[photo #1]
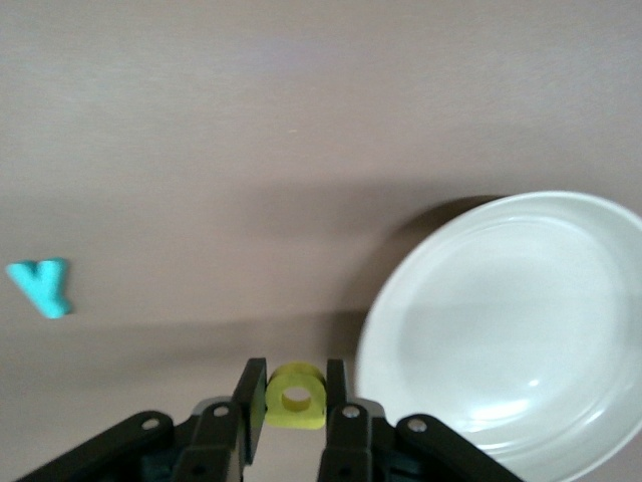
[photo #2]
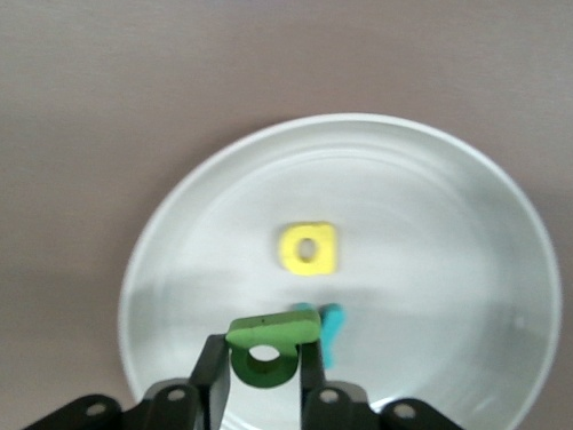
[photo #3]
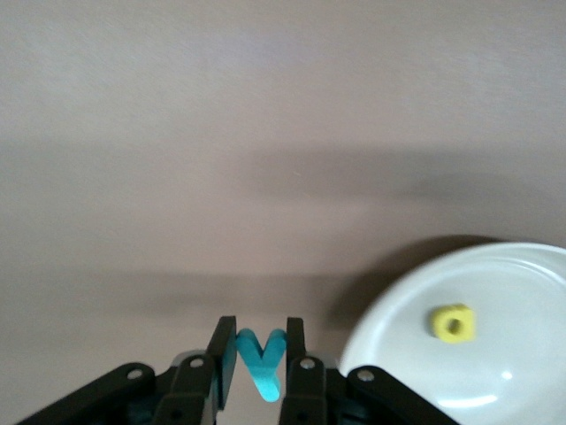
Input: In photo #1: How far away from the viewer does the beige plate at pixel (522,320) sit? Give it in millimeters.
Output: 241 mm
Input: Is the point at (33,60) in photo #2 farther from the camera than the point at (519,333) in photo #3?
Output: no
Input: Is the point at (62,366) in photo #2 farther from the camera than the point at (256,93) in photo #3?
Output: yes
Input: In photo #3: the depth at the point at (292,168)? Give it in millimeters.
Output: 208 mm
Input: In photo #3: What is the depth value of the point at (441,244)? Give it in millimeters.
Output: 221 mm
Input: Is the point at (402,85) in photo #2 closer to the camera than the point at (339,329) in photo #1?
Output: yes
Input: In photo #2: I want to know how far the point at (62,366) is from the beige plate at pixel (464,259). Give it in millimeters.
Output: 208 mm
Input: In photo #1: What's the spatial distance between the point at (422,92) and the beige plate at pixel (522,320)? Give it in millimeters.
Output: 151 mm
